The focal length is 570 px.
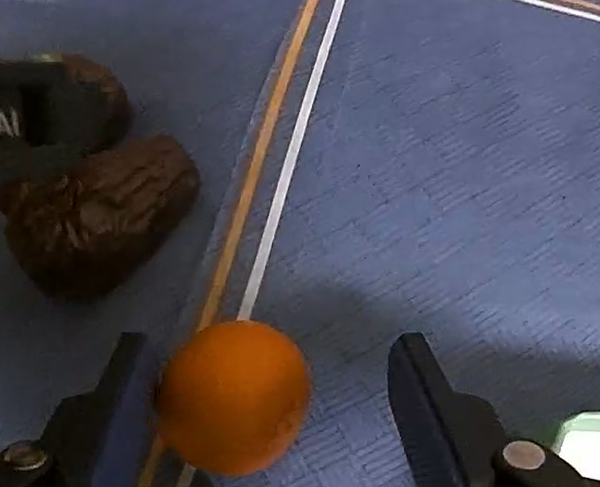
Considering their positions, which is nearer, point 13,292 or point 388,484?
point 388,484

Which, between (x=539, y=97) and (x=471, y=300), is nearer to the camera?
(x=471, y=300)

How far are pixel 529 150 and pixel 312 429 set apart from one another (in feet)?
0.338

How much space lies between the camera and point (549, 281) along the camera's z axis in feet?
0.480

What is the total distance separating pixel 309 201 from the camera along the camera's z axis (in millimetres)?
160

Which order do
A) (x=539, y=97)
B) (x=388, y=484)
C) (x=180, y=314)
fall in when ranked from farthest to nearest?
(x=539, y=97), (x=180, y=314), (x=388, y=484)

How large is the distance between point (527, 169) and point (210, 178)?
0.095 metres

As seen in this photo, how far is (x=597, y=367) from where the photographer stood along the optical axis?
0.136m

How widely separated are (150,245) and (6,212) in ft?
0.136

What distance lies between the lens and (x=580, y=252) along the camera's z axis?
5.85 inches

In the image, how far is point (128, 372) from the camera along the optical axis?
97 mm

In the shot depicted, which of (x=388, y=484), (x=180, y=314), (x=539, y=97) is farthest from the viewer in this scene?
(x=539, y=97)

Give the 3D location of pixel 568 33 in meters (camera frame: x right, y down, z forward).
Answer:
(0.100, -0.075, 0.184)

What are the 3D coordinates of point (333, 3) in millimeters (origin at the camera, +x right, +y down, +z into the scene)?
(13, -86, 193)

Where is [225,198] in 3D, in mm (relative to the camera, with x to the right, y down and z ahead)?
(-21, -13, 162)

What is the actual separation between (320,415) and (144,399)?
0.164 ft

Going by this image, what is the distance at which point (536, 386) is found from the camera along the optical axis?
13.6 centimetres

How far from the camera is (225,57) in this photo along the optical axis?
18.3 cm

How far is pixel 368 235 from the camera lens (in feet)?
0.510

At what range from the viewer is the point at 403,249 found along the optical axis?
6.03 inches

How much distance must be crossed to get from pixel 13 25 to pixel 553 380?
0.754 ft

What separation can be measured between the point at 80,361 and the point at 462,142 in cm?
12.7
